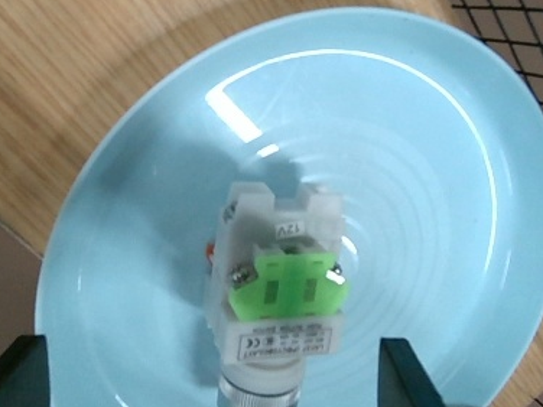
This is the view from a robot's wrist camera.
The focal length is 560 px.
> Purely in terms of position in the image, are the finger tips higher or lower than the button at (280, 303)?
The finger tips are lower in the image.
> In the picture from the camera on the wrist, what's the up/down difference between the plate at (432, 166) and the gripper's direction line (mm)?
Moving 56 mm up aligns it.
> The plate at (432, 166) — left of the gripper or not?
Nope.
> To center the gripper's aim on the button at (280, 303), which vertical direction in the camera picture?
It's up.
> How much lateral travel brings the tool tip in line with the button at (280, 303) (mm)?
Maybe 19 mm right.
